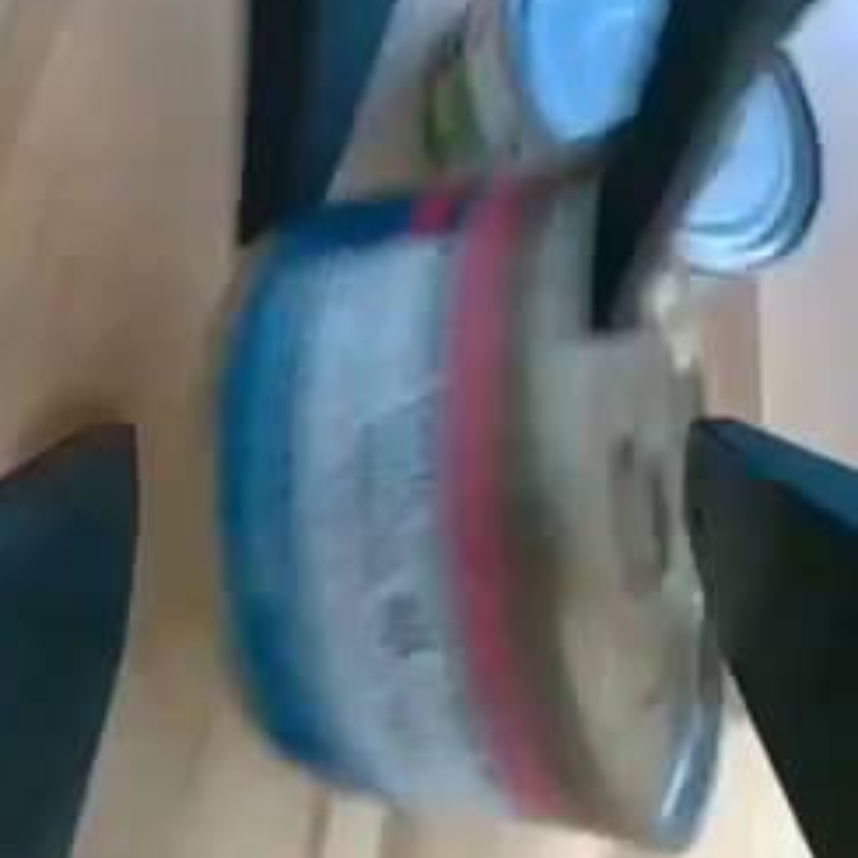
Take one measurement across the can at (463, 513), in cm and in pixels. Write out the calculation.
Real span ≈ 7.1 cm
Opposite edges: (437, 194), (488, 812)
Apparent span = √((488 - 437)² + (812 - 194)²) = 620 px
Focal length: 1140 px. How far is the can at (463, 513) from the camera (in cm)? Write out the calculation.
Depth = focal length × real span / apparent span = 1140 × 7.1 / 620 = 13.1 cm
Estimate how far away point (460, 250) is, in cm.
12.8
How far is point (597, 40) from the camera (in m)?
0.230
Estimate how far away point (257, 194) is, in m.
0.147
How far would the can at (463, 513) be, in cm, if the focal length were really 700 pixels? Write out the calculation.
Depth = focal length × real span / apparent span = 700 × 7.1 / 620 = 8.0 cm
